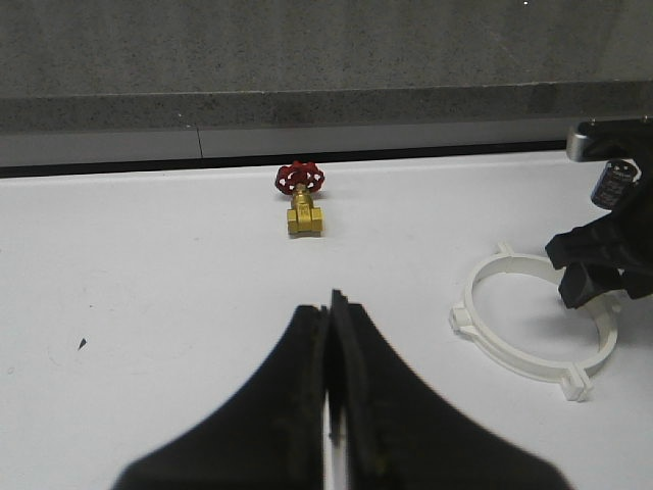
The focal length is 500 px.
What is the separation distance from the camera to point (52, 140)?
1.760 feet

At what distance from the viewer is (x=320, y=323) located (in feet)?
0.369

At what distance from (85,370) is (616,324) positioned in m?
0.420

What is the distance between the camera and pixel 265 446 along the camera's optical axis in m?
0.064

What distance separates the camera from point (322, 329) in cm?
11.0

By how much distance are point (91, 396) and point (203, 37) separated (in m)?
0.426

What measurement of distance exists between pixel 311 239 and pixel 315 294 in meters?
0.070

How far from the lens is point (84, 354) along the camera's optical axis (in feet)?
1.284

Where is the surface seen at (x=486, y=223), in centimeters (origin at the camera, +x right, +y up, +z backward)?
(16.4, -0.1, -51.8)

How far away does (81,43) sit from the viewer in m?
0.587

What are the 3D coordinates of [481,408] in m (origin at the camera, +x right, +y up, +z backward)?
(0.112, -0.136, -0.367)

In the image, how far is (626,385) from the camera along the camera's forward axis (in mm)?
382

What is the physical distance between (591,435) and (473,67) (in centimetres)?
38.1

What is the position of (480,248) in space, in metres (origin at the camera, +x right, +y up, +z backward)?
(0.149, -0.026, -0.491)

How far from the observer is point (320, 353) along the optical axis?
0.098 meters

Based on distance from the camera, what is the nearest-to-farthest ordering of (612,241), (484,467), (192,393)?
1. (484,467)
2. (612,241)
3. (192,393)

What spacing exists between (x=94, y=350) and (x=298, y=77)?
33.1cm

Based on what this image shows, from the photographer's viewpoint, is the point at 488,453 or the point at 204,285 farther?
the point at 204,285

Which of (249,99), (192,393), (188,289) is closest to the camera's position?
(192,393)

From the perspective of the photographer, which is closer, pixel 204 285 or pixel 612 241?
pixel 612 241

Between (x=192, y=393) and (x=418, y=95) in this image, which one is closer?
(x=192, y=393)

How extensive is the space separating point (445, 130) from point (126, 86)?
354mm

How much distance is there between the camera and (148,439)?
345 millimetres
